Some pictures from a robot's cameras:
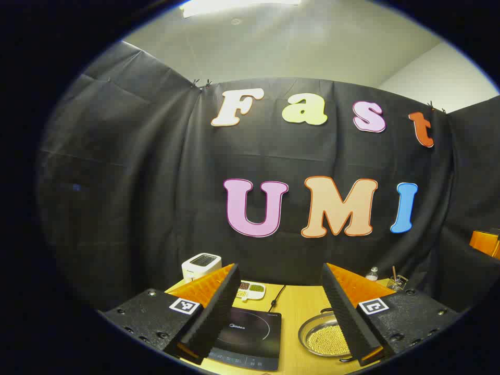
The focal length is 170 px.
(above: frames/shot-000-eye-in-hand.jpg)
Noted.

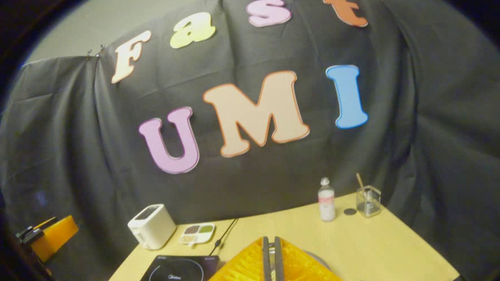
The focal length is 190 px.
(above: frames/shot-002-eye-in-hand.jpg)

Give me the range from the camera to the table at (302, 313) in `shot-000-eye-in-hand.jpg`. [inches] 17.2 inches
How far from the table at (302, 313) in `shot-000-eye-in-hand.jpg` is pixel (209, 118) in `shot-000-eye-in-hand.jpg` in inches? 43.3 inches
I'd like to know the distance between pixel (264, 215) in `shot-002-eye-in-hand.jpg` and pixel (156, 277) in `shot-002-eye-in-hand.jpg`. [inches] 21.6 inches
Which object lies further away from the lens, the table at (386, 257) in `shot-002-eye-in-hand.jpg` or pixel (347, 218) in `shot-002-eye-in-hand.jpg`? pixel (347, 218) in `shot-002-eye-in-hand.jpg`
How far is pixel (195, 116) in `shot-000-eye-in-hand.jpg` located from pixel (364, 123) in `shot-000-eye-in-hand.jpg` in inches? 34.5 inches
